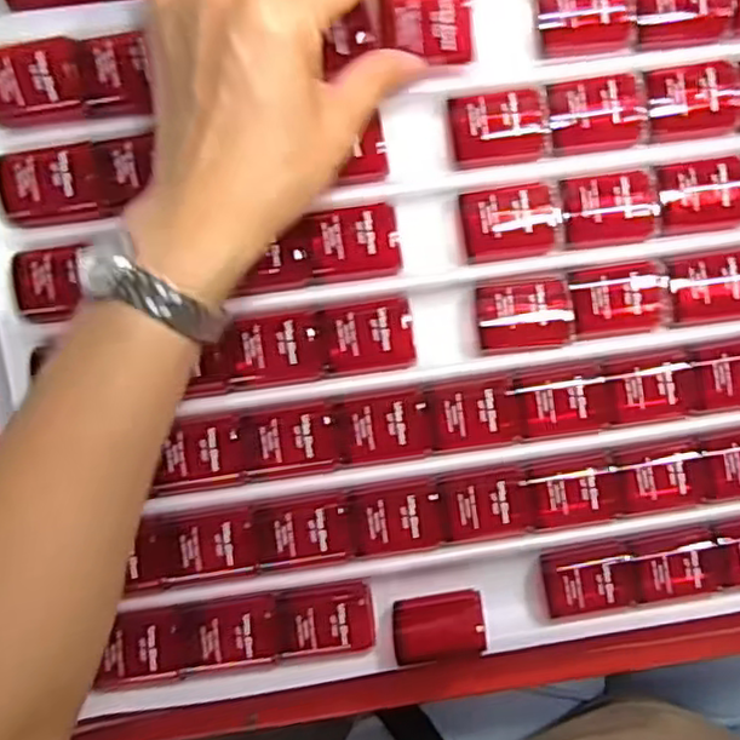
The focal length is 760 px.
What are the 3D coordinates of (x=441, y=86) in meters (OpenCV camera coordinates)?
(0.035, -0.127, 0.349)

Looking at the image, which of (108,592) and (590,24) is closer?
(108,592)

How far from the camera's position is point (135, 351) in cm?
27.6

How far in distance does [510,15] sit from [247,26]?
0.451 ft

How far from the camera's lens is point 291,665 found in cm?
34.7

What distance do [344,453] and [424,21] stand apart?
18.3cm

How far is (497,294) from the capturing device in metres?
0.329

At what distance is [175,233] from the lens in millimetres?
287

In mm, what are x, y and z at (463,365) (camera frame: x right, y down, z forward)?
(45, -2, 346)

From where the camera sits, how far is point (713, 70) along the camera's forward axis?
1.036ft

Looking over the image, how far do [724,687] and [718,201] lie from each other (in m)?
0.281

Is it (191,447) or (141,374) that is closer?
(141,374)

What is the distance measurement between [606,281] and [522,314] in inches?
1.56

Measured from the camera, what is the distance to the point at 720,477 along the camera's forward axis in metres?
0.317

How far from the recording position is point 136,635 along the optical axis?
1.143 feet

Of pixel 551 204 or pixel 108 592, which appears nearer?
pixel 108 592

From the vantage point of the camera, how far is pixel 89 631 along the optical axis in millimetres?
288

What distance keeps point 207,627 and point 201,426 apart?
88 millimetres

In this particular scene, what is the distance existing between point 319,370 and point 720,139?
0.208 metres

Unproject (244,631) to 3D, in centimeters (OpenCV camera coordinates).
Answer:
(-5.2, 11.5, 34.4)

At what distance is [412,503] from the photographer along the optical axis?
336 millimetres
